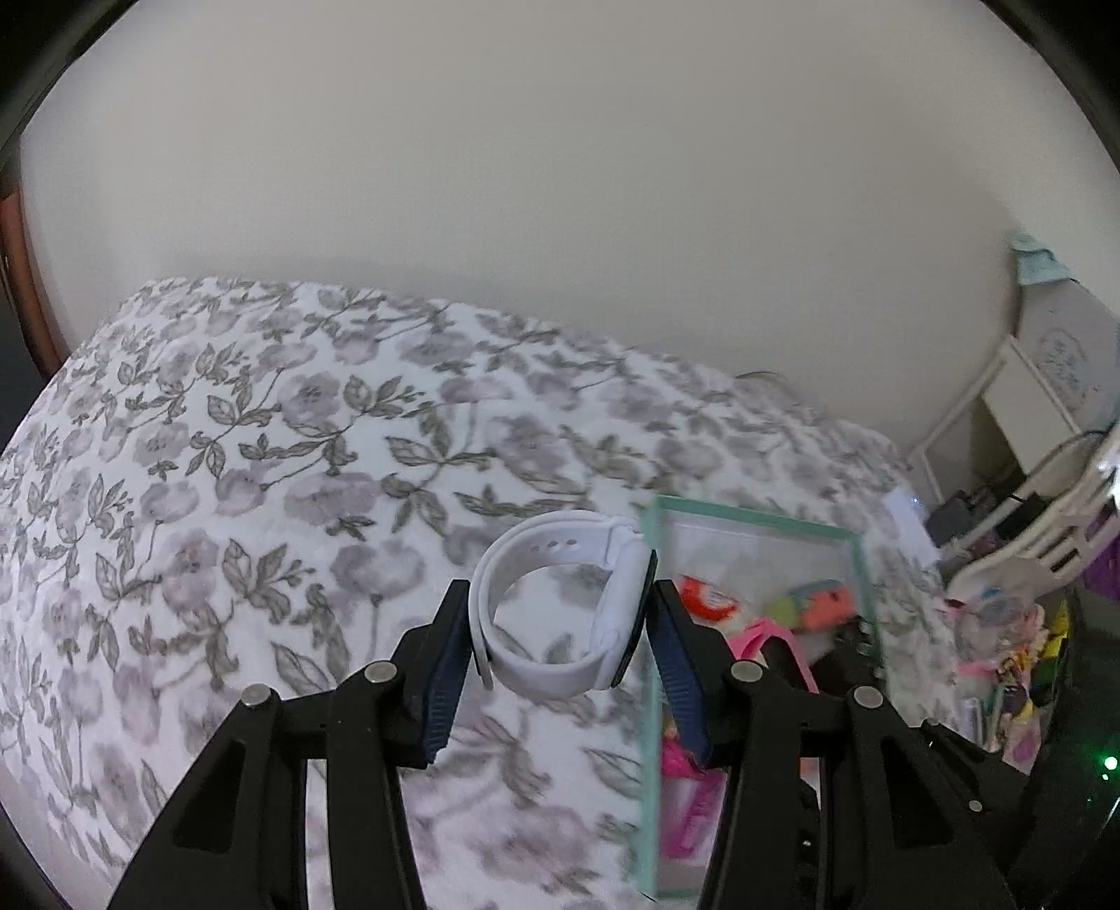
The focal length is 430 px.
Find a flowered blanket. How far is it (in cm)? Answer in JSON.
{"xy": [254, 481], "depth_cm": 28.9}
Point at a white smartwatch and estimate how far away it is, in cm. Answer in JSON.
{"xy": [554, 538], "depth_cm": 13.3}
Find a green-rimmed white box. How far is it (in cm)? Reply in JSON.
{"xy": [752, 554], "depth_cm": 34.9}
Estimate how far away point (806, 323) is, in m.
0.465
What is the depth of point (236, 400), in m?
0.329
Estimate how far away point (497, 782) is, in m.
0.213
